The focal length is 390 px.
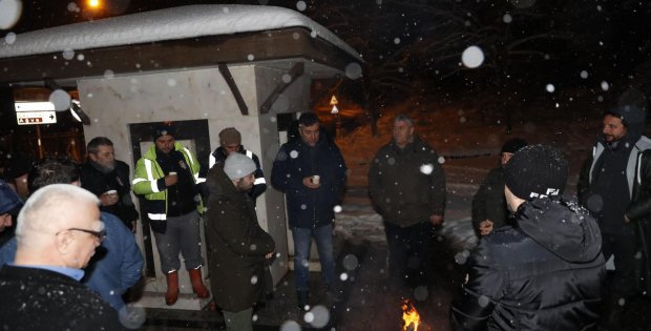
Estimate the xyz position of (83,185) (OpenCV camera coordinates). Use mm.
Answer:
(-2915, 240, 4754)

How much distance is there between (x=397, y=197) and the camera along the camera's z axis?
520cm

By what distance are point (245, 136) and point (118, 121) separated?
6.57 ft

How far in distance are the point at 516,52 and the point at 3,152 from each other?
78.1ft

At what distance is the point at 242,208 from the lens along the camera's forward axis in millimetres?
3604

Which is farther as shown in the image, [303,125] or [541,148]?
[303,125]

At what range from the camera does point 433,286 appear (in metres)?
5.74

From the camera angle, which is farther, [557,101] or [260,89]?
[557,101]

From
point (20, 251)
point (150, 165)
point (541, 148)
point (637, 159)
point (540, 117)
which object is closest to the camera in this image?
point (20, 251)

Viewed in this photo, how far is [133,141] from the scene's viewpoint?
5988 millimetres

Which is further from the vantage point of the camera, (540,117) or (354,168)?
(540,117)

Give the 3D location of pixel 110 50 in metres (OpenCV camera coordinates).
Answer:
(-2.63, -1.40, 4.84)

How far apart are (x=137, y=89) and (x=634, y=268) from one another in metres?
6.65

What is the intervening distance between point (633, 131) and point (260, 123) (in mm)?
4426

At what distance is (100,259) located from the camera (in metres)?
2.67

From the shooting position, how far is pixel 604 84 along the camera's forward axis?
83.7ft

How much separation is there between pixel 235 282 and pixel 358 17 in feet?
68.8

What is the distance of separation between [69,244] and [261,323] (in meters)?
3.70

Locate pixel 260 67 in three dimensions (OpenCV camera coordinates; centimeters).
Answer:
(-91, -137, 554)

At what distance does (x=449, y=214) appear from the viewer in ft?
30.1

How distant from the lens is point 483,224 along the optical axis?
14.3 ft

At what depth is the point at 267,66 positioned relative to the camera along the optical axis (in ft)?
18.8

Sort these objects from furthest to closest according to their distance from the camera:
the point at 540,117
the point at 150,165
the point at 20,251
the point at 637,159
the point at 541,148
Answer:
the point at 540,117 > the point at 150,165 > the point at 637,159 > the point at 541,148 > the point at 20,251
